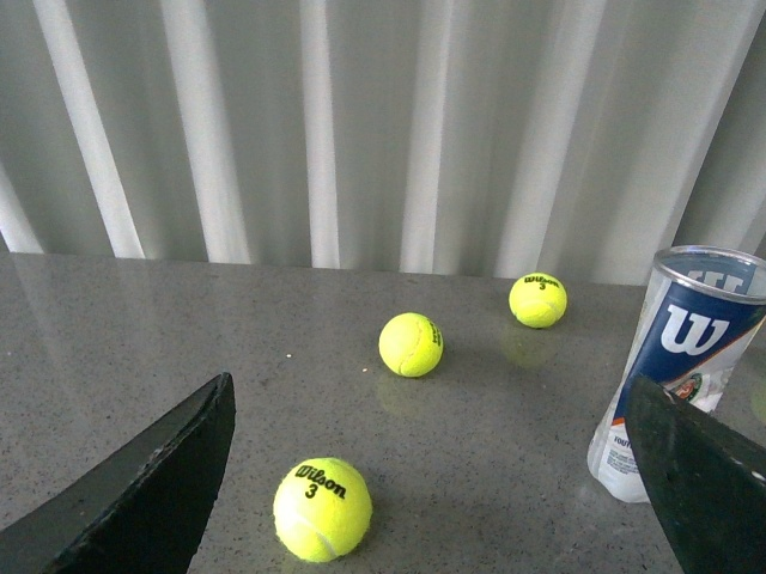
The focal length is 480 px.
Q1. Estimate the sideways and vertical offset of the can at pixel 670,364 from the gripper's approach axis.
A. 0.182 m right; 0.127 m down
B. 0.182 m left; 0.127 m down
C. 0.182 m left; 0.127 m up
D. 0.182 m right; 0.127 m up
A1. A

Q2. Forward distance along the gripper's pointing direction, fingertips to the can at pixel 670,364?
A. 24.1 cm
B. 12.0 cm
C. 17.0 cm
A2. C

